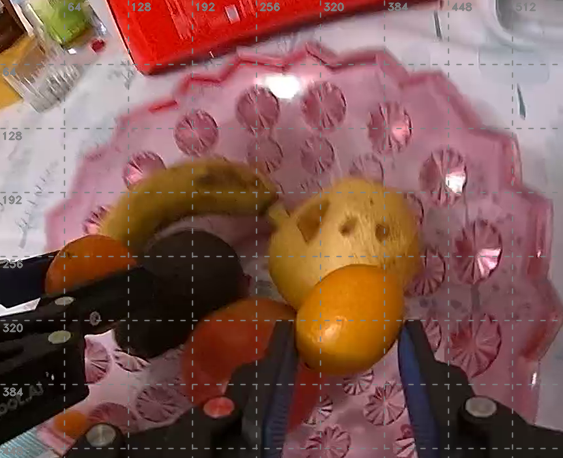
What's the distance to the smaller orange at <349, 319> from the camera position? about 10.8 cm
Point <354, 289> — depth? about 11.2 cm
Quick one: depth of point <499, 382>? about 12.3 cm
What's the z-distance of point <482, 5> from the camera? about 24.6 cm
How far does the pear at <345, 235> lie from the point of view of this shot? about 15.8 cm
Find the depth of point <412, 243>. about 16.3 cm
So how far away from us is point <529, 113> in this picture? about 23.2 cm
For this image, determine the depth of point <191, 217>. about 22.5 cm
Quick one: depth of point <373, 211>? about 15.8 cm
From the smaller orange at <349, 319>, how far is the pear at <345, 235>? about 5.5 cm
